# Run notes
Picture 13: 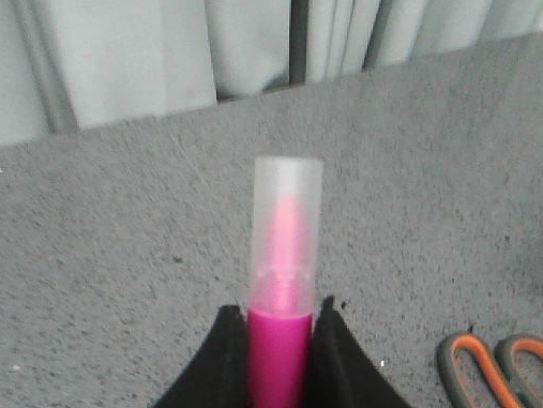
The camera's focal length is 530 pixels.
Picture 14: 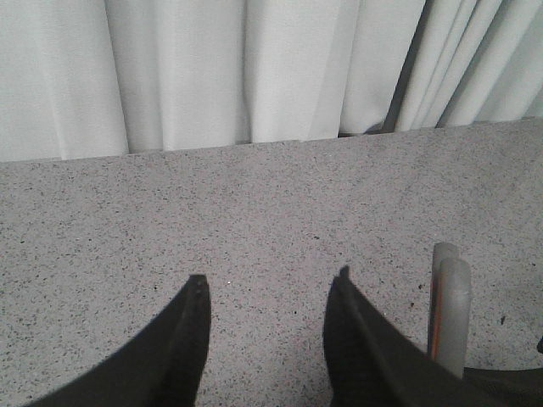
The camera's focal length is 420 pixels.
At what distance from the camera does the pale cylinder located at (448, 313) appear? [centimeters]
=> 16.6
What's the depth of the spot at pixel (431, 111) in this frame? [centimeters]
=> 64.9
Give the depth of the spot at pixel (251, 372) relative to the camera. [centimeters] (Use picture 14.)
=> 32.7
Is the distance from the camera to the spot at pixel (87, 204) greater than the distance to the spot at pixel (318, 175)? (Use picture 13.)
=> Yes
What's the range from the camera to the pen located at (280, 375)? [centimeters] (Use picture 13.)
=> 10.2
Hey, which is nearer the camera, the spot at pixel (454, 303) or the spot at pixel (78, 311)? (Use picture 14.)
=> spot at pixel (454, 303)
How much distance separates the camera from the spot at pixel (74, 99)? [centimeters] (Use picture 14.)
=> 40.9
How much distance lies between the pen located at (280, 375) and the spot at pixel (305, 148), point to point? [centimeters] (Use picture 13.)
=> 35.8
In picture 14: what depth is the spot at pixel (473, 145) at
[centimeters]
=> 62.2
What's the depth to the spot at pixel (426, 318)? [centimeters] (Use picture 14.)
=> 38.9
